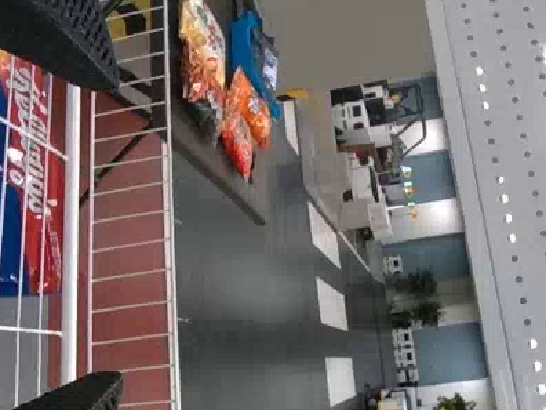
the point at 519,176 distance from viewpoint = 0.40 m
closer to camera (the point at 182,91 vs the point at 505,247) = the point at 505,247
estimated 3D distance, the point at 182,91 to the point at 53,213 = 0.80 m
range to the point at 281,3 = 2.13 m
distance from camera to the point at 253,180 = 1.71 m
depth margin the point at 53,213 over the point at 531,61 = 0.08 m
